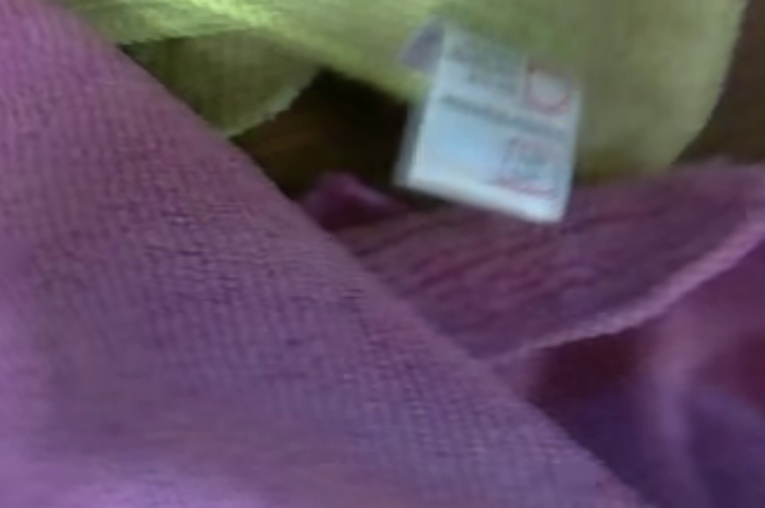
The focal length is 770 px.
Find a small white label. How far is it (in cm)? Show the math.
Position in the image: (486, 137)
Edges: (416, 103), (576, 142)
Apparent size = √((576 - 416)² + (142 - 103)²) = 165 px
Physical size ≈ 2.2 cm
Depth = focal length × physical size / apparent size = 770 × 2.2 / 165 = 10.3 cm
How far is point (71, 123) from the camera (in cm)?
10.2
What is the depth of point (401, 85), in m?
0.115
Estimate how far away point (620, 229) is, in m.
0.116
